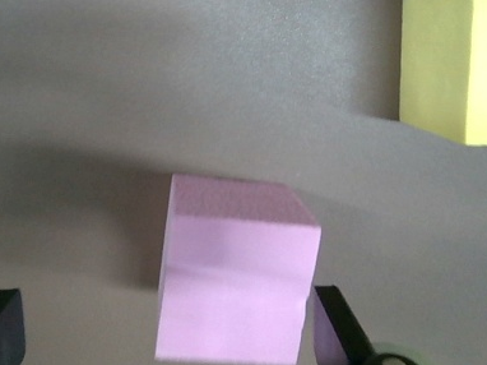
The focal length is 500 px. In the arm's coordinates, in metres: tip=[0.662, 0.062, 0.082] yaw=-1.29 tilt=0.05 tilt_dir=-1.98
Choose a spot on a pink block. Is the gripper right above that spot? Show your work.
Pink block: at (237, 271)
Spot straight below the gripper: (170, 254)
Error right in the picture ~ 0.027 m
Error up in the picture ~ -0.008 m
Picture right, in the arm's axes = (cos(yaw), sin(yaw)) = (cos(-1.29), sin(-1.29)) = (0.277, -0.961)
Picture up, in the arm's axes = (-sin(yaw), cos(yaw)) = (0.961, 0.277)
Move = error right * picture right + error up * picture up = 0.027 * (0.277, -0.961) + (-0.008) * (0.961, 0.277) = (0.000, -0.028) m
Target = tip + move = (0.662, 0.062) + (0.000, -0.028) = (0.662, 0.034) m
Distance to move = sqrt(0.000**2 + (-0.028)**2) = 0.028 m
Lined up (within 0.02 m)? 0.028 >= 0.02, so no
